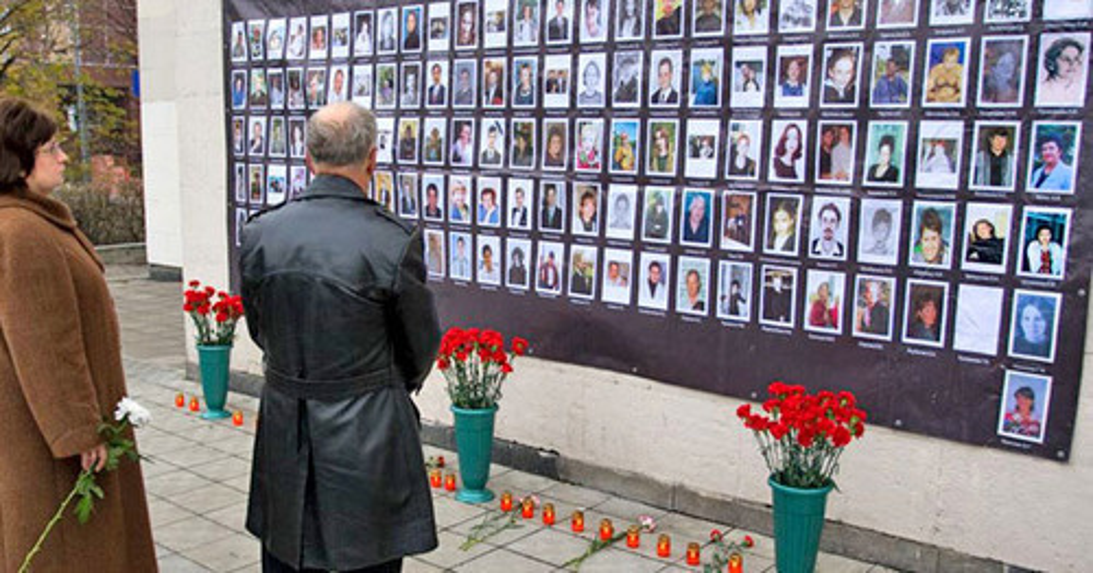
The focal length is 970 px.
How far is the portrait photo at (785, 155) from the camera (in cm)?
442.2
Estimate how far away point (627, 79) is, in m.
4.957
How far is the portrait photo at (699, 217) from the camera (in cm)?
475.0
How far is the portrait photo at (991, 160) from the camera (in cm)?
387.5
